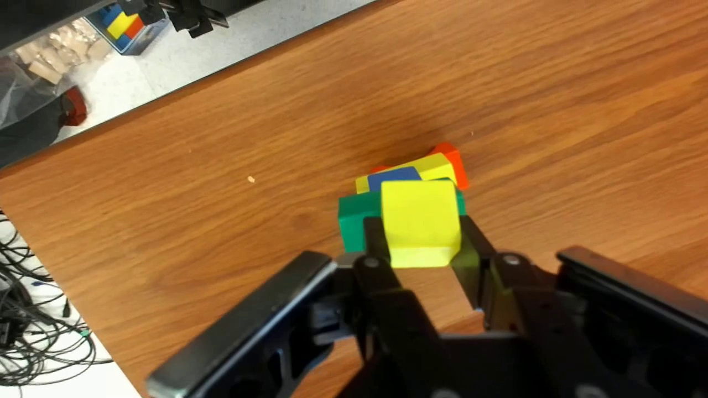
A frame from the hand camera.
1. Where in the image can you see the small bin?
146,42
2. How far away from the viewer does the yellow block at 422,215 sit in centimetres? A rough figure will do.
16 centimetres
3. Where in the image do you see the wooden table, and how far from the camera (in centimetres)?
221,232, 32 centimetres
